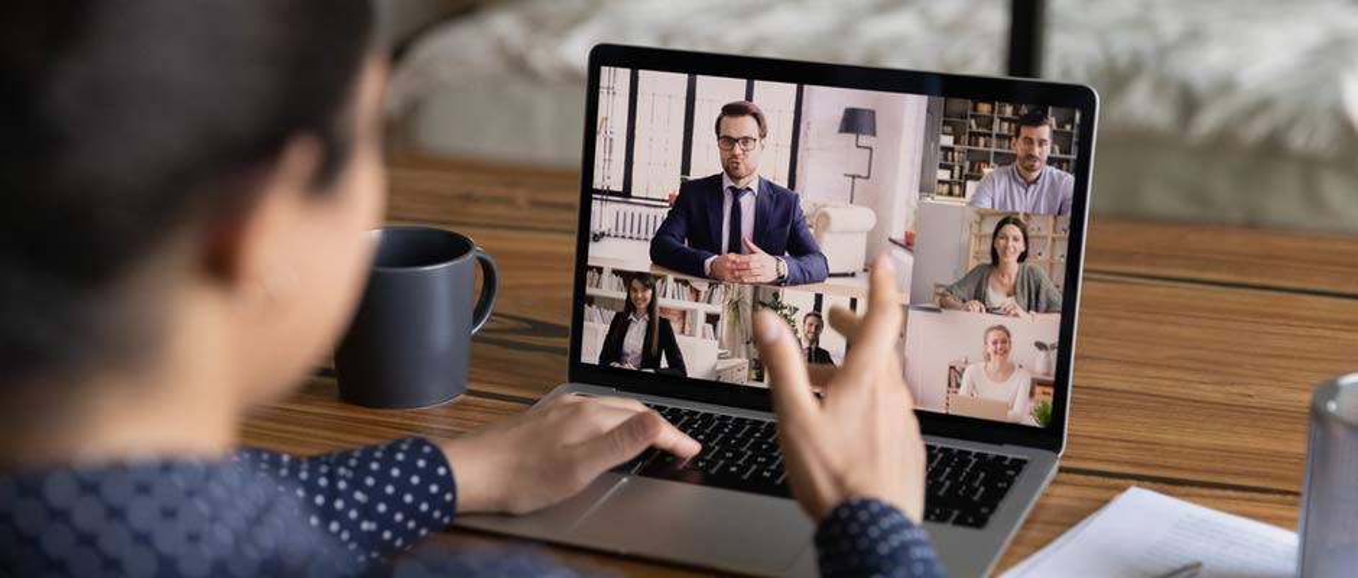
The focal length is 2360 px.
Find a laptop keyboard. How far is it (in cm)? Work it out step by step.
Position in the image: (766, 476)
Edge pixels: (619, 467), (1009, 487)
Size in the image = √((1009 − 619)² + (487 − 467)²) = 391 px
True size ≈ 21.4 cm
Depth = focal length × true size ÷ size in the image = 2360 × 21.4 ÷ 391 = 129.2 cm
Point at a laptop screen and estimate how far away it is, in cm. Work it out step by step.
Position in the image: (824, 220)
Edge pixels: (585, 207), (1075, 250)
Size in the image = √((1075 − 585)² + (250 − 207)²) = 492 px
True size ≈ 28.2 cm
Depth = focal length × true size ÷ size in the image = 2360 × 28.2 ÷ 492 = 135.3 cm
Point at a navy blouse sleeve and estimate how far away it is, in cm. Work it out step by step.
Position in the image: (369, 493)
Edge pixels: (236, 458), (455, 505)
Size in the image = √((455 − 236)² + (505 − 458)²) = 224 px
True size ≈ 11.5 cm
Depth = focal length × true size ÷ size in the image = 2360 × 11.5 ÷ 224 = 121.2 cm
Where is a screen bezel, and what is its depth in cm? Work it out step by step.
Position in the image: (876, 84)
Edge pixels: (581, 184), (1084, 244)
Size in the image = √((1084 − 581)² + (244 − 184)²) = 507 px
True size ≈ 28.8 cm
Depth = focal length × true size ÷ size in the image = 2360 × 28.8 ÷ 507 = 134.1 cm
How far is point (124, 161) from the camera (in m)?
0.86
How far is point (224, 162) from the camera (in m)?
0.88
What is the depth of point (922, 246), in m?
1.33
